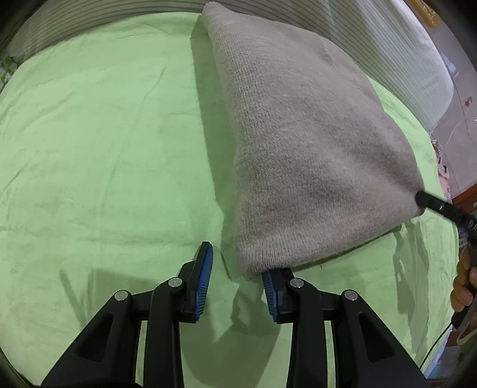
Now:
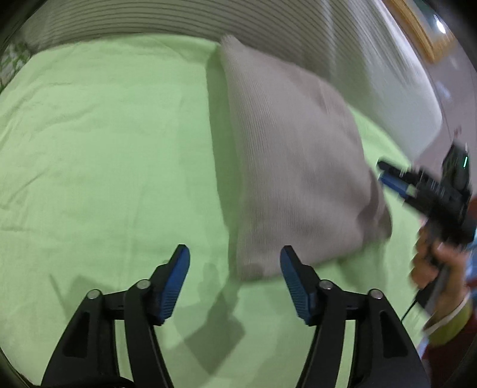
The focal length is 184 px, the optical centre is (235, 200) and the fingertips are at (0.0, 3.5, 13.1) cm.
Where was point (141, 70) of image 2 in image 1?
[119, 51]
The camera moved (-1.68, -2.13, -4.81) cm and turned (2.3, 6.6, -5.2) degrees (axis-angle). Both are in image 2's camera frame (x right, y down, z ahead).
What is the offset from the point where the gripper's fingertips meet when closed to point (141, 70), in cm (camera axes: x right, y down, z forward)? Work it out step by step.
Match in image 1: (119, 51)
Lens distortion: too large to triangulate
Estimated depth: about 17.4 cm
Right of the camera: about -12.5 cm
Down from the camera: about -17.2 cm
From the fingertips = (right, down, depth) - fingertips = (-12.5, -17.2, 17.4) - (0.0, 3.5, 13.1) = (-12.5, -20.7, 4.3) cm
Would closing now pinch that exact spot? no
